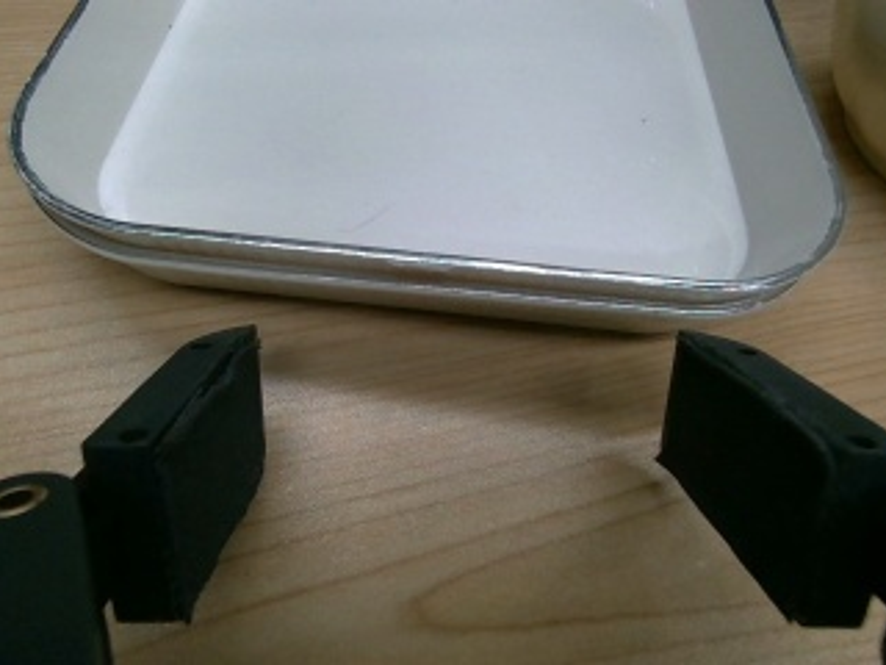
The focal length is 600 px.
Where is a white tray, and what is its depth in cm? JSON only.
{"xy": [538, 159], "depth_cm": 13.6}
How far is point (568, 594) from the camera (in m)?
0.096
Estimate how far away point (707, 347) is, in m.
0.088
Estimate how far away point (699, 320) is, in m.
0.103
